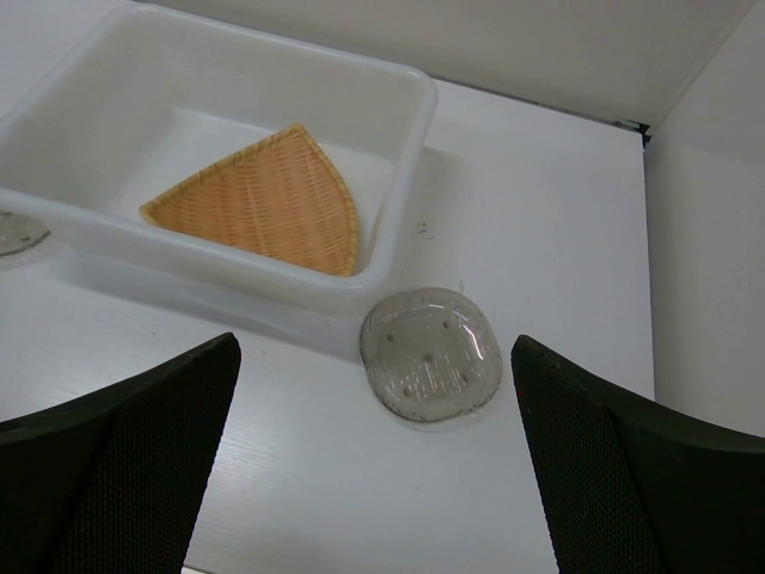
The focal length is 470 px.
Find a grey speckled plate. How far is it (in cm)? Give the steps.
Pixel: (432, 355)
Edge pixels: (413, 291), (448, 418)
Apparent span = √((448 - 413)² + (418 - 291)²) = 132 px
Physical span ≈ 14.4 cm
Depth = focal length × physical span / apparent span = 470 × 14.4 / 132 = 51.3 cm
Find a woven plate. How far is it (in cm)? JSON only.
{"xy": [275, 200], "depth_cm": 56.3}
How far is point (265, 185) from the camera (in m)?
0.566
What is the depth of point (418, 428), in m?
0.464
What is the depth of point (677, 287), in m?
0.573
